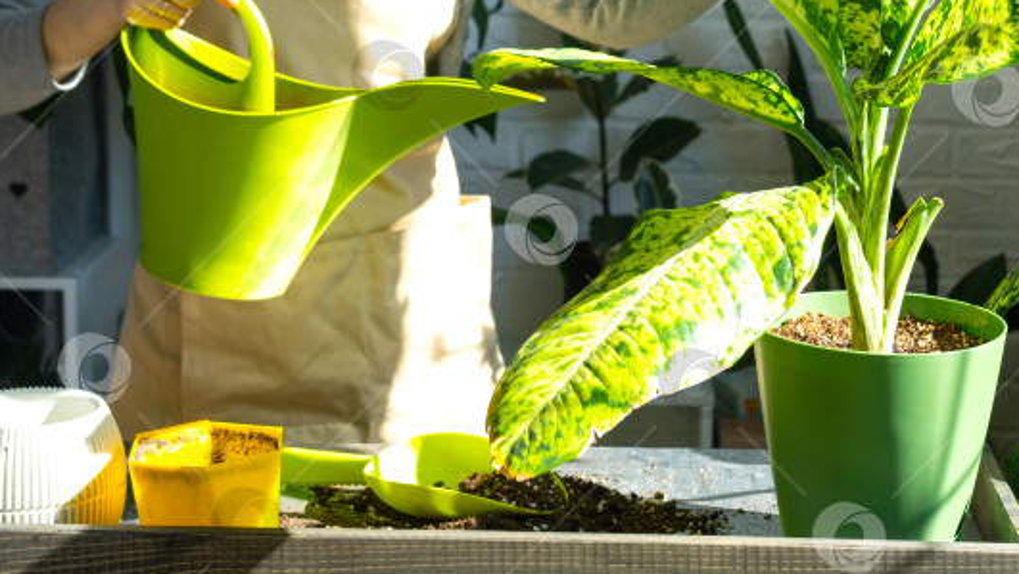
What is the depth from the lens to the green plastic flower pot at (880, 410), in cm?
89.3
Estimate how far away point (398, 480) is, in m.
1.020
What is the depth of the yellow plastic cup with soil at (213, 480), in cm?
93.0
